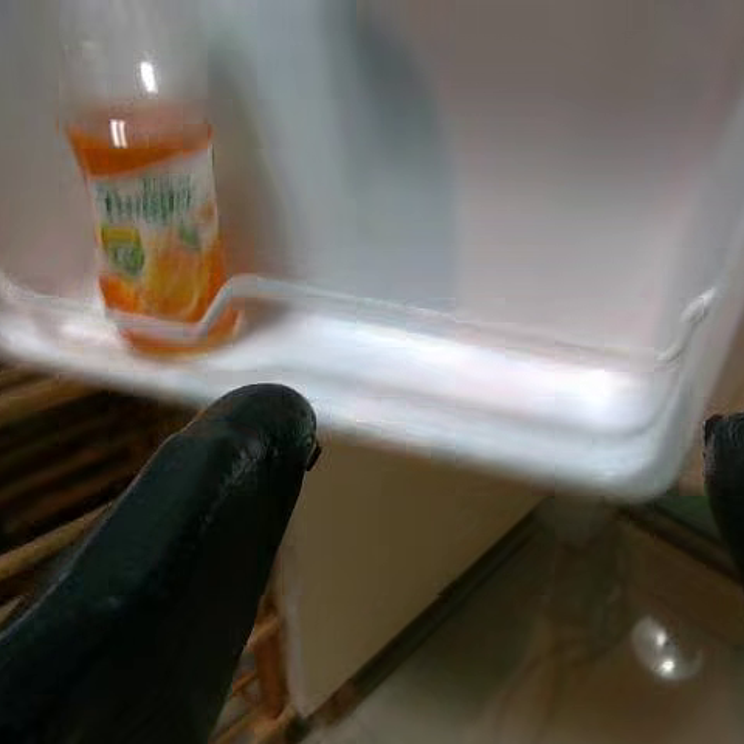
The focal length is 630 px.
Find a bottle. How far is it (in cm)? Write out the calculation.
Pixel: (137, 124)
Edges: (79, 166), (212, 153)
Span in pixels = √((212 - 79)² + (166 - 153)²) = 134 px
Real span ≈ 4.6 cm
Depth = focal length × real span / span in pixels = 630 × 4.6 / 134 = 21.6 cm
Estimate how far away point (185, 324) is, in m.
0.258
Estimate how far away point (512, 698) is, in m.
0.855
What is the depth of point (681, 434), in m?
0.205
